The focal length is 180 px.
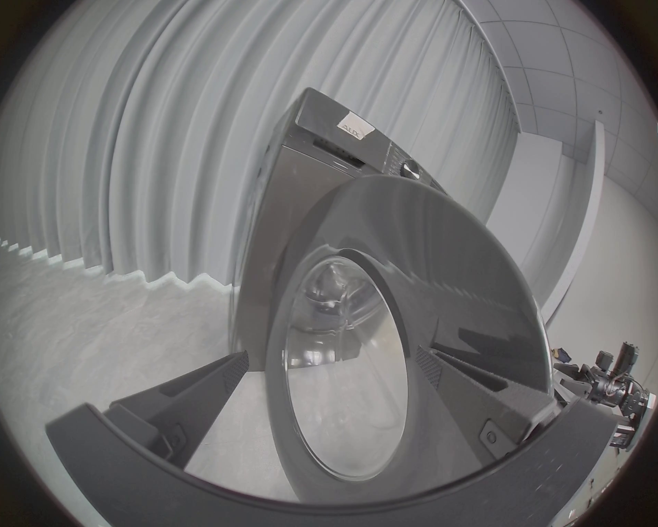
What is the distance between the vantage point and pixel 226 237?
0.789 metres

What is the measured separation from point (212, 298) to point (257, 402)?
1.833 ft

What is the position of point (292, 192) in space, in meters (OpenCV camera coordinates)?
(-0.070, -0.137, 0.331)

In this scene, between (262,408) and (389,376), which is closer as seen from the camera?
(262,408)

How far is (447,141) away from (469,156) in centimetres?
43.1

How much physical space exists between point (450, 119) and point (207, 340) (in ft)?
6.585

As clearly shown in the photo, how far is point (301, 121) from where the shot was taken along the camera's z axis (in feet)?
0.849

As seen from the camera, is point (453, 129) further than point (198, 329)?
Yes

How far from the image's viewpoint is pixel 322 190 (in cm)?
35.1

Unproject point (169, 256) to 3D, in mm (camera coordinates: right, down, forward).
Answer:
(-811, -34, 720)

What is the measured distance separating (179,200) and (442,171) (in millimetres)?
1683

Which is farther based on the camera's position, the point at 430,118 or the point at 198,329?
the point at 430,118

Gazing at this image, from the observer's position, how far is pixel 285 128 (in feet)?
0.901

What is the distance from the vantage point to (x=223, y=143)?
60.7 cm

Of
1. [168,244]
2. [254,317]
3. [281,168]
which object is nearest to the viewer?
[281,168]

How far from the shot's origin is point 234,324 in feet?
1.451

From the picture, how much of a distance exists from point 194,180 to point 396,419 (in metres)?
1.320

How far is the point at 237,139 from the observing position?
0.615m

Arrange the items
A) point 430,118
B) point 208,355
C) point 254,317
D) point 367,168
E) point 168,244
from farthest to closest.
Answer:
point 430,118 → point 168,244 → point 208,355 → point 254,317 → point 367,168

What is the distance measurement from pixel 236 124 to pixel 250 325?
788 mm

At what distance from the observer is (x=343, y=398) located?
2.049ft

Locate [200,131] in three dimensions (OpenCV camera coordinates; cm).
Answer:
(-51.3, -52.8, 51.5)

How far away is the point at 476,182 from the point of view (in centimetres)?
142.4
